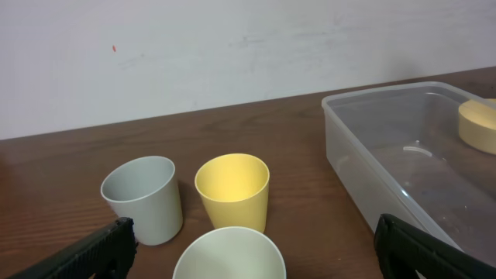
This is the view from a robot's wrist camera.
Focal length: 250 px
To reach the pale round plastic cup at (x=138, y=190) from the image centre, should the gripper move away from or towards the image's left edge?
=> Towards.
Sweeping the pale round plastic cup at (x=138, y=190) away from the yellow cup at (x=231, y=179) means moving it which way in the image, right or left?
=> Left.
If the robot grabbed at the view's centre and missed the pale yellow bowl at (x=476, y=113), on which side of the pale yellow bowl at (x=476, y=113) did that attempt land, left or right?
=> Left.
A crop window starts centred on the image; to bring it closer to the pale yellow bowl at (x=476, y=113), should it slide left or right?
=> Right.
